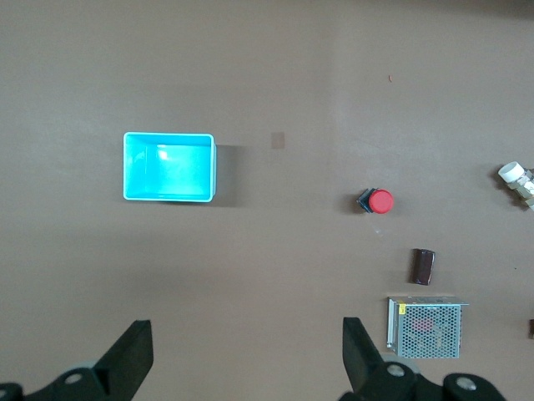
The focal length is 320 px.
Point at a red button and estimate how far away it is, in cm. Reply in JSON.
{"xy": [380, 200], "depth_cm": 52.3}
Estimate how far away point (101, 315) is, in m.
0.610
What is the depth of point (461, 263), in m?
0.600
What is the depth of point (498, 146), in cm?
58.4
